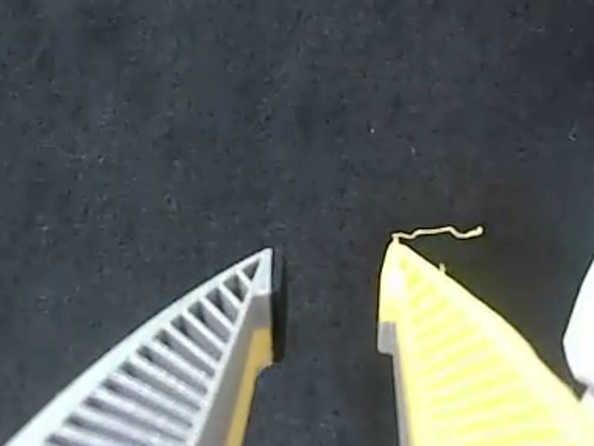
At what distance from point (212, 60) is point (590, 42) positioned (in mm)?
82

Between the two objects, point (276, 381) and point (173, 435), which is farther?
point (276, 381)

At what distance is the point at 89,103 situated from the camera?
0.551 feet

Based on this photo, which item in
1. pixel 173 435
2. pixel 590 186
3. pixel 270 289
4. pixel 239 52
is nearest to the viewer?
pixel 173 435

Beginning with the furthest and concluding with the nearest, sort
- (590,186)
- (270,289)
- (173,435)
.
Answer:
(590,186), (270,289), (173,435)

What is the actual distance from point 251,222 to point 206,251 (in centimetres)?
1.2

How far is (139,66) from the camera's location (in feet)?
0.55

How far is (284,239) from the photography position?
0.15 m

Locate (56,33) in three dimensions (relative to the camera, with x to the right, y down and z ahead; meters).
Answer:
(-0.059, -0.046, 0.172)

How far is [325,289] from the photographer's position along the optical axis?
0.15 m

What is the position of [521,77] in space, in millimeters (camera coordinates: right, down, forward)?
(47, -30, 146)

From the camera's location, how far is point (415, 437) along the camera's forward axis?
0.307ft

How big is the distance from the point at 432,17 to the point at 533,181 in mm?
42

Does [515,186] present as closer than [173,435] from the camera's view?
No

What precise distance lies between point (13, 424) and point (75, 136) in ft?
0.21

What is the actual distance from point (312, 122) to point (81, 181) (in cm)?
5.6

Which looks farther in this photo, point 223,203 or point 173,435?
point 223,203

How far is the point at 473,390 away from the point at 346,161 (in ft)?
0.22

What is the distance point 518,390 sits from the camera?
0.10 metres

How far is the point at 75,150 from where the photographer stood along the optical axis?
167mm

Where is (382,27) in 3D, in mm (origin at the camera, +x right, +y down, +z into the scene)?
(19, -43, 154)

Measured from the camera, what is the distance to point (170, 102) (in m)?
0.16

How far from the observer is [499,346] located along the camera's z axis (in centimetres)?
10.3
